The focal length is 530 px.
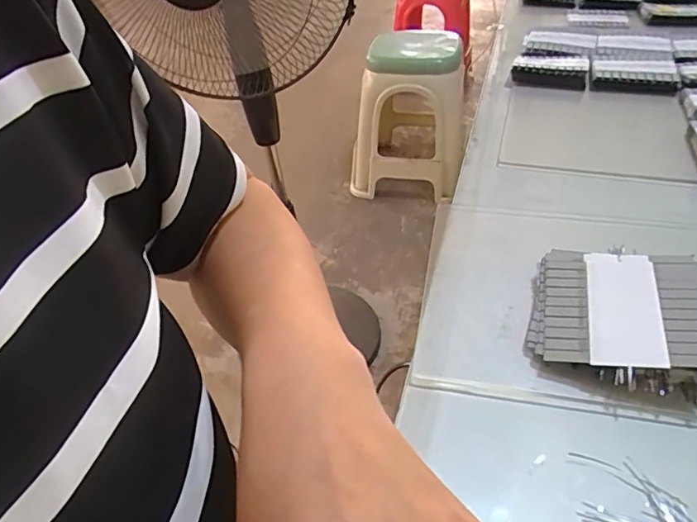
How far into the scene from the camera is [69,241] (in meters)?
0.19

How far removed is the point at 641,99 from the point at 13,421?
58.1 cm

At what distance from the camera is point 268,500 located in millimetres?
171

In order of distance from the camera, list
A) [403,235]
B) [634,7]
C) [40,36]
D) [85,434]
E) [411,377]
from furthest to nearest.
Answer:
[403,235]
[634,7]
[411,377]
[40,36]
[85,434]

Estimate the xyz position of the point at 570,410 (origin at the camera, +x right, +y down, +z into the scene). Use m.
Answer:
(0.111, 0.075, 0.268)

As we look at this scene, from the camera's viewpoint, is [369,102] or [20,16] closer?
[20,16]

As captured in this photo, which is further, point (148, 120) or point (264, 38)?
point (264, 38)

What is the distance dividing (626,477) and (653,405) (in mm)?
43

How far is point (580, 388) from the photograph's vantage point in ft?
0.89

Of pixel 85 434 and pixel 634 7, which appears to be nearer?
pixel 85 434

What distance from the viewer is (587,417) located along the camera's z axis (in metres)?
0.27

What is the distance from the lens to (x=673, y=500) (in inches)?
9.04

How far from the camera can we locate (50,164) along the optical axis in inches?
7.74

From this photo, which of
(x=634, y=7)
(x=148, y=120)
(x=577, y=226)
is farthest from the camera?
(x=634, y=7)

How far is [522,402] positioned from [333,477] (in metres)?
0.14

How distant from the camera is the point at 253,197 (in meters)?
0.34

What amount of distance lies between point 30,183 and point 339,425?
0.456 feet

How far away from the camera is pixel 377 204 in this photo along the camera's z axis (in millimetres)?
1780

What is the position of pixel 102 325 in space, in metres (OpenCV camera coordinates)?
(-0.089, 0.023, 0.190)

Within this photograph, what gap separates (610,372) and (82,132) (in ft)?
0.88

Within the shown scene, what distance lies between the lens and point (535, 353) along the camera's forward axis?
0.29m

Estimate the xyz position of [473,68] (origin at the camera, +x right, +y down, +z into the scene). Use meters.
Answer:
(0.558, -0.864, 2.381)

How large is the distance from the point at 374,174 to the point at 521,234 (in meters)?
1.42
